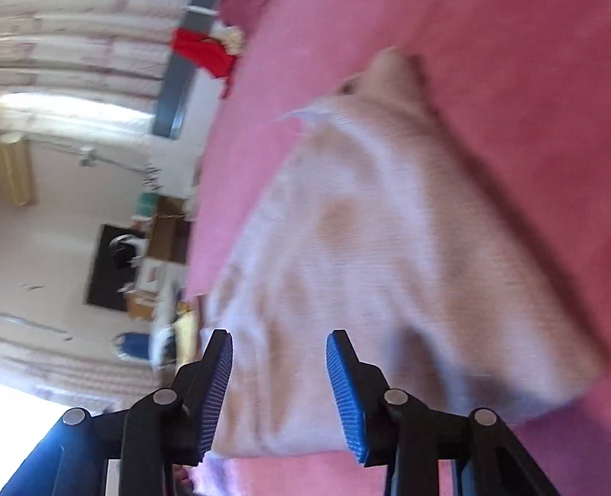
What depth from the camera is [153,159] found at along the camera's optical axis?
202.0 cm

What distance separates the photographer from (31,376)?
1.33 m

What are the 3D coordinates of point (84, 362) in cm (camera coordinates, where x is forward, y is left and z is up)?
(158.2, 147.4, -77.1)

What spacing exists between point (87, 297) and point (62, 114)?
1.43 metres

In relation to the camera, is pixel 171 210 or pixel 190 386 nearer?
pixel 190 386

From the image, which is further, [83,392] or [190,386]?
[83,392]

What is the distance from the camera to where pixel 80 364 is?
156.2 centimetres

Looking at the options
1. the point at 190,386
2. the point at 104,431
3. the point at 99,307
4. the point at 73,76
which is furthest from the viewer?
the point at 99,307

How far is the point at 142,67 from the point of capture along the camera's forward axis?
1.47 metres

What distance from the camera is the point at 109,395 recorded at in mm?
1566

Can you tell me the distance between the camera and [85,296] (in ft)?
6.36

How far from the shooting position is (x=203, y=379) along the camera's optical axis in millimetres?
84

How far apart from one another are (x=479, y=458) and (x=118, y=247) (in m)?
2.47

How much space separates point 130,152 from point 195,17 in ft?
3.76

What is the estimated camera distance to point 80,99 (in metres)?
1.54

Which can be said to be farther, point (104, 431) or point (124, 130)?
point (124, 130)

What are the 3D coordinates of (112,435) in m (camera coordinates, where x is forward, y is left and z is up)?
(0.057, 0.049, -0.049)

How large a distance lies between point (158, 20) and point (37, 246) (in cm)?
207.1

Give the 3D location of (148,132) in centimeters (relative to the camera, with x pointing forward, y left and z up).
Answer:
(186.1, 108.5, 82.6)

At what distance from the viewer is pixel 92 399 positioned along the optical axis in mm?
1493

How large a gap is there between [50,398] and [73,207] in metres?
1.75

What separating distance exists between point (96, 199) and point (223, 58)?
5.850ft

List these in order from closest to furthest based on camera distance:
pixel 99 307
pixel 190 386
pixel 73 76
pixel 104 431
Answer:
pixel 104 431 < pixel 190 386 < pixel 73 76 < pixel 99 307
